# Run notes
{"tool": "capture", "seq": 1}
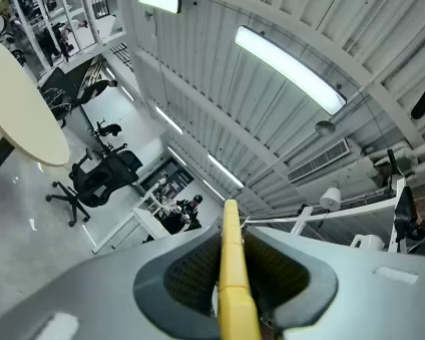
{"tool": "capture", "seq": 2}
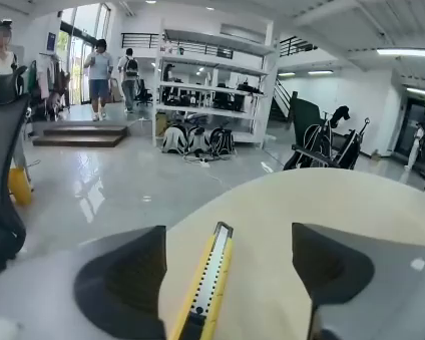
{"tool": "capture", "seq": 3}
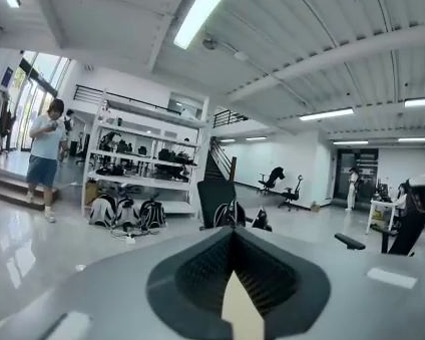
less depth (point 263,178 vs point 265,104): Point 265,104.
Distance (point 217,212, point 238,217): 0.17 metres.
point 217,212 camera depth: 1.16 metres.
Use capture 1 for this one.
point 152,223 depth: 1.84 metres.
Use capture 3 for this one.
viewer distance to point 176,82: 2.82 metres.
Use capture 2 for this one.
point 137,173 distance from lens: 1.63 metres.
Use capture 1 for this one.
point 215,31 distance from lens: 1.56 metres.
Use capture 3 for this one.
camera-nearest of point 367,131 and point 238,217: Point 238,217.
